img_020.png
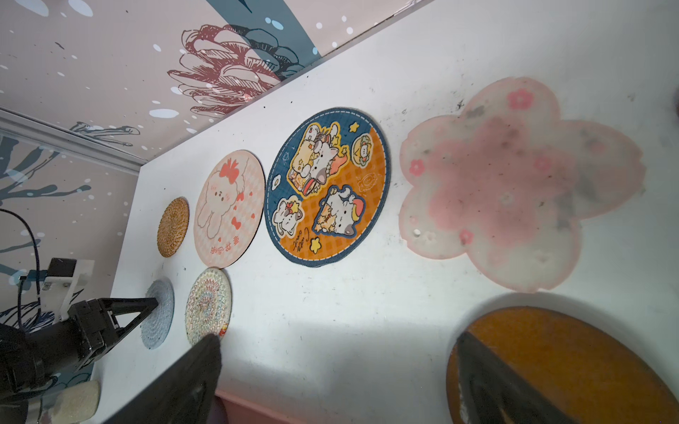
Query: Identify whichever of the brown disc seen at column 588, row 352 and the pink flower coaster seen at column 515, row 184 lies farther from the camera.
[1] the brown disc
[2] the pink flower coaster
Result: 2
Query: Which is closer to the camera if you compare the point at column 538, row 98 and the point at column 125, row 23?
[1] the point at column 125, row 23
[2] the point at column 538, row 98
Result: 2
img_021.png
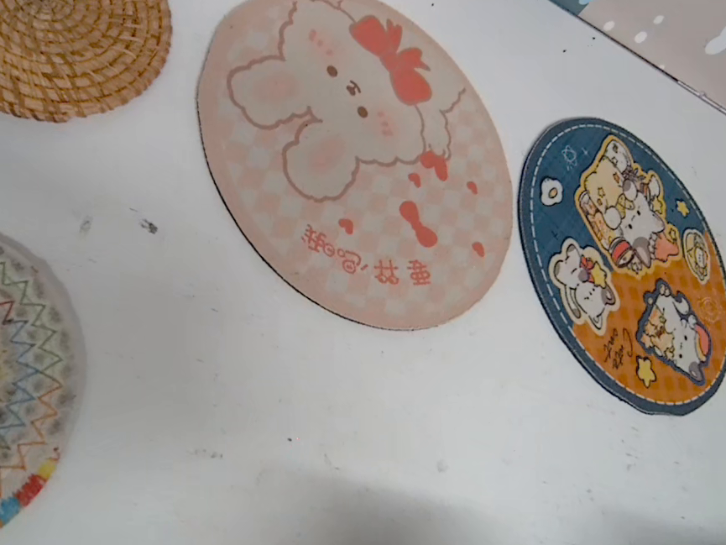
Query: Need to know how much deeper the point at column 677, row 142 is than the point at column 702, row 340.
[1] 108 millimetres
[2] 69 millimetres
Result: 2
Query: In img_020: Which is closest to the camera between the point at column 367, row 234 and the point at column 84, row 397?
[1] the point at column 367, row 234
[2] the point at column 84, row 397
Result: 1
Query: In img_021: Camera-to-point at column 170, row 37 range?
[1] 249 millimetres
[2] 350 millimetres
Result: 1
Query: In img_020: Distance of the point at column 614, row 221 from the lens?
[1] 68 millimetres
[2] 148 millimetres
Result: 2
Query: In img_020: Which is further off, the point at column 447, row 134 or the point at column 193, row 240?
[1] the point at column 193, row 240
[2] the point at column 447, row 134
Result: 1
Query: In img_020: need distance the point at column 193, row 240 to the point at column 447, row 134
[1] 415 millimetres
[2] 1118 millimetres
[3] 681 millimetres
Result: 1
